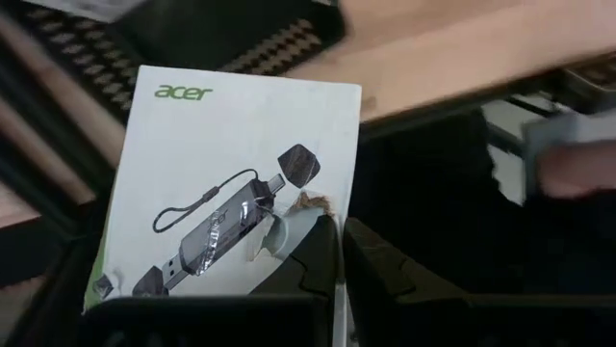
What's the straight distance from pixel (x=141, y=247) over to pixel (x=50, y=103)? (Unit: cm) 19.6 cm
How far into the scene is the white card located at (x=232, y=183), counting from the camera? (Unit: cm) 10.6 cm
